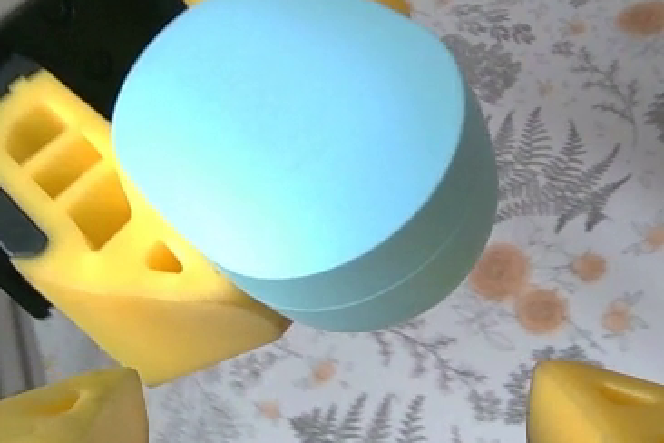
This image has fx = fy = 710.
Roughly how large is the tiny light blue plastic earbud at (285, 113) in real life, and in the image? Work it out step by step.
Actual size ≈ 5.1 cm
Opposite edges: (180, 16), (461, 276)
Size in the image = √((461 − 180)² + (276 − 16)²) = 383 px
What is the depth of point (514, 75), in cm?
56.9
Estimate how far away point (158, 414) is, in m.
0.504
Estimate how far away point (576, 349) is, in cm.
39.7
